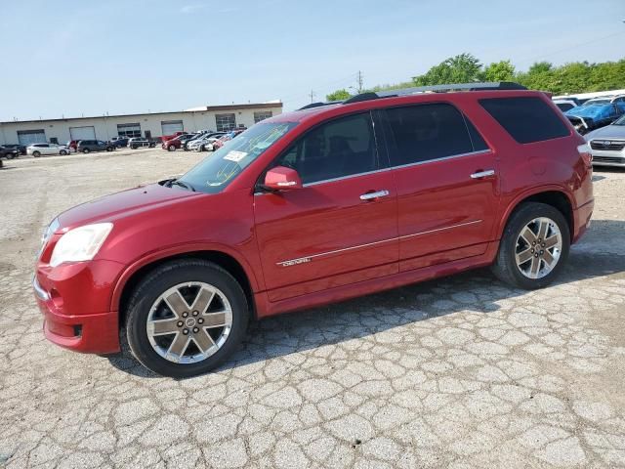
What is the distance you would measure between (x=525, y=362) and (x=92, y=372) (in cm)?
307

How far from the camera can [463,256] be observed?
413 cm

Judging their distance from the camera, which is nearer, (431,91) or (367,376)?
(367,376)

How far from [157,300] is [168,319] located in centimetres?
16

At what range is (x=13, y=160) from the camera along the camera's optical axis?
4619cm

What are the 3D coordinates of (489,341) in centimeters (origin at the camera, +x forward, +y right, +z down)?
(353, 131, 79)

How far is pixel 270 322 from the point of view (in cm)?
416

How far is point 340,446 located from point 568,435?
1.19m

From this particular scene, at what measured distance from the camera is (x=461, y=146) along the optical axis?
4.06 m

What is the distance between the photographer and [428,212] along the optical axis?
12.6 ft

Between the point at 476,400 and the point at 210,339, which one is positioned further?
the point at 210,339

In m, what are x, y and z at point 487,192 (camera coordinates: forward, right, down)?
(4.07, 1.50, -0.35)

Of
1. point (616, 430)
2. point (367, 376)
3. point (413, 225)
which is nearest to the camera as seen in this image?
point (616, 430)

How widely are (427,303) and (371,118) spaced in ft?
5.62

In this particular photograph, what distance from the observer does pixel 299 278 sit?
3520 mm

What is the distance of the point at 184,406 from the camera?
2.99 m

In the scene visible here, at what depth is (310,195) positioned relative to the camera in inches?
137

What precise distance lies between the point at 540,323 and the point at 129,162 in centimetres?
3040

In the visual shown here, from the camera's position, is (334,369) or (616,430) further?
(334,369)

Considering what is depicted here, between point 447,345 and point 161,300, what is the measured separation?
81.3 inches

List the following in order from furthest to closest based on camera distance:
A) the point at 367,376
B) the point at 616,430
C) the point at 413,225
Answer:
the point at 413,225, the point at 367,376, the point at 616,430

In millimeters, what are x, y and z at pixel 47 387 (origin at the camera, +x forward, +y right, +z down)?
(3332, -1854, 1069)

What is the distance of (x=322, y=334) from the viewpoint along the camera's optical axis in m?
3.85
